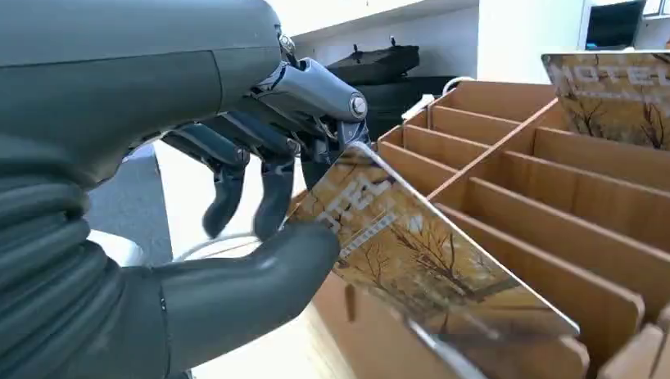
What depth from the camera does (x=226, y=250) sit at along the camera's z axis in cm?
33.2

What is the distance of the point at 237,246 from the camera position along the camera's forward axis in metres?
0.336

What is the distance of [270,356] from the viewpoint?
0.675ft

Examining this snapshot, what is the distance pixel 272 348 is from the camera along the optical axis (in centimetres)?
21.2

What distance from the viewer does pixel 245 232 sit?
1.196ft
